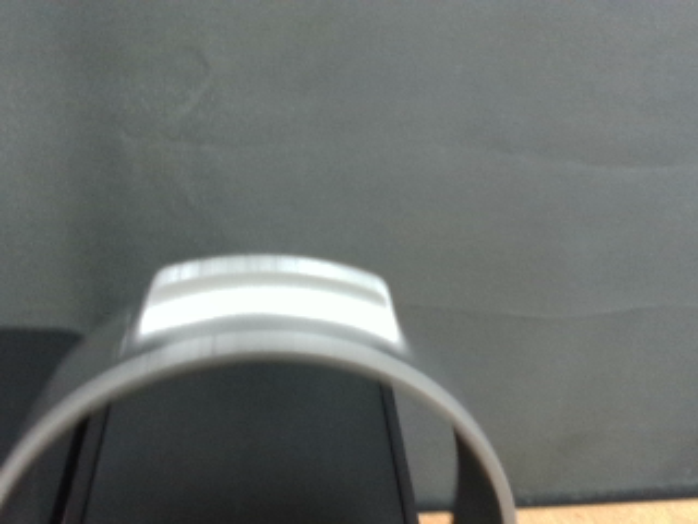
depth of the arched handle at (x=262, y=346)
(in cm) Use a full sentence.
Answer:
From the lens, the arched handle at (x=262, y=346) is about 13.0 centimeters away.
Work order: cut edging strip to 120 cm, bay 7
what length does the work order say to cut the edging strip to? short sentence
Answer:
It says to cut the strip to 120 cm.
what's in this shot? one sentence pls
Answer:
A blurry close-up of a silvery arched band with a shiny raised section on top, in front of a dark flat panel and a plain grey backdrop.
Looking at this photo, would you say pixel (x=400, y=75) is nearer to the camera than pixel (x=616, y=219)? Reply YES or NO.
Answer:
YES.
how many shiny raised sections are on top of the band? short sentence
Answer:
There is one shiny raised section.
What distance is there between pixel (x=365, y=418) and the arched handle at (x=262, y=346), in cm? Use a full sentence.
Answer:
In the real scene, pixel (x=365, y=418) and the arched handle at (x=262, y=346) are separated by 15.1 centimeters, point to point.
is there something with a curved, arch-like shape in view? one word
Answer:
Yes
